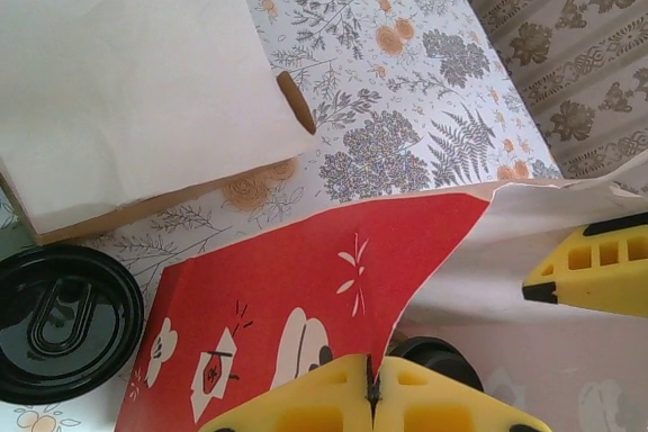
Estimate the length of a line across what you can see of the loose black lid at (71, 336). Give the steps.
Physical size ≈ 9.0 cm
Opposite edges: (71, 245), (71, 398)
Size in the image = 398 − 245 = 153 px
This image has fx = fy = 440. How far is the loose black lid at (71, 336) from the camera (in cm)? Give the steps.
Distance from the camera = focal length × physical size / size in the image = 440 × 9.0 / 153 = 25.9 cm
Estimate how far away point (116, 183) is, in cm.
27.1
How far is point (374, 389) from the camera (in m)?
0.07
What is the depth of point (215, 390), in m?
0.16
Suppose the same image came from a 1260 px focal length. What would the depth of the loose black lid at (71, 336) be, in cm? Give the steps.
Distance from the camera = focal length × physical size / size in the image = 1260 × 9.0 / 153 = 74.1 cm
